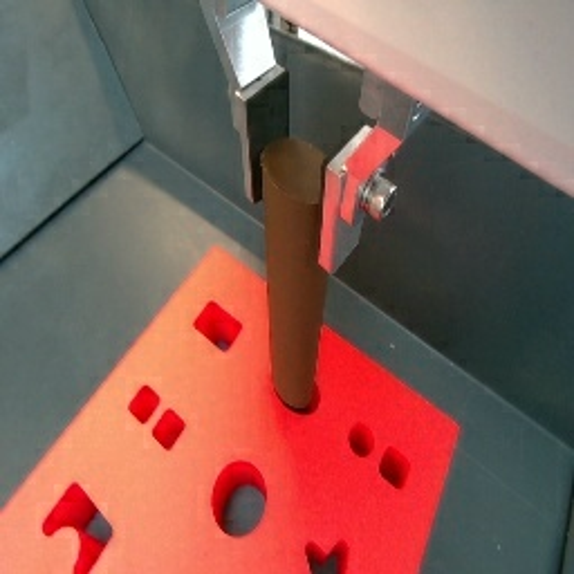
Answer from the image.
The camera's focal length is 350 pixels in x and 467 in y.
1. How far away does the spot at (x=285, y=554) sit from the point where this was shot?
approx. 21.2 cm
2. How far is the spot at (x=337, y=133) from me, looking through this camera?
approx. 29.8 cm
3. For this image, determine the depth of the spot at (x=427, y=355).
approx. 33.0 cm
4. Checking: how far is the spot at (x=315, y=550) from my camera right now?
approx. 22.1 cm
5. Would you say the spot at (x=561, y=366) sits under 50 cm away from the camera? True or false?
true
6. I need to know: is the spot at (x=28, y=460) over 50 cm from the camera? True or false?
false
